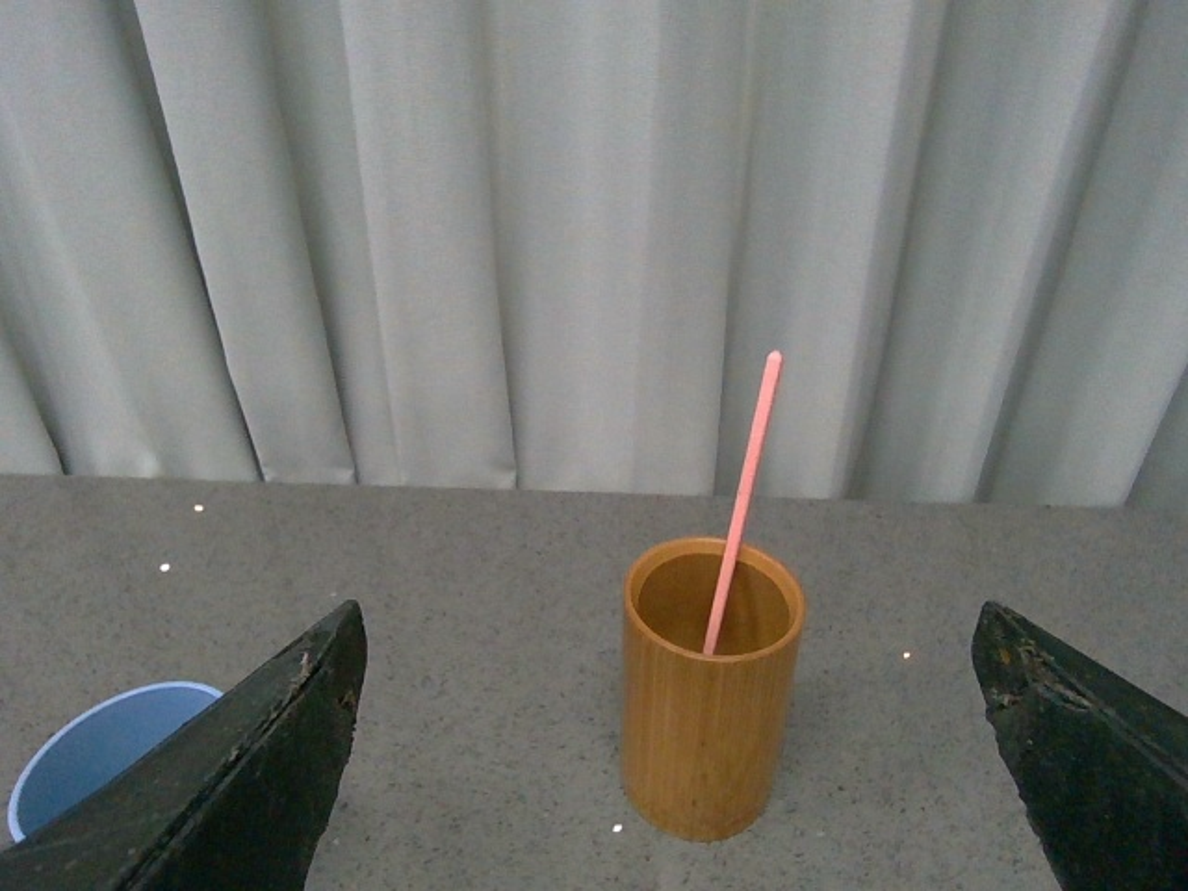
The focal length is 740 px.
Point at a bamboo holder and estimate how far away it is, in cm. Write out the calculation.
Pixel: (702, 715)
Endpoints: (625, 688), (790, 691)
Apparent size = √((790 - 625)² + (691 - 688)²) = 165 px
Actual size ≈ 7.4 cm
Distance from the camera = focal length · actual size / apparent size = 740 · 7.4 / 165 = 33.2 cm
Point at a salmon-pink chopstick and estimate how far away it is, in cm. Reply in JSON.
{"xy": [773, 366], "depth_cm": 34.9}
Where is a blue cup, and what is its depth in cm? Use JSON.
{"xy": [104, 741], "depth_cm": 31.0}
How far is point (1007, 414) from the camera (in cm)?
63.6
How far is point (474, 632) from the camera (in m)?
0.491
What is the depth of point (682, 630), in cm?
38.5
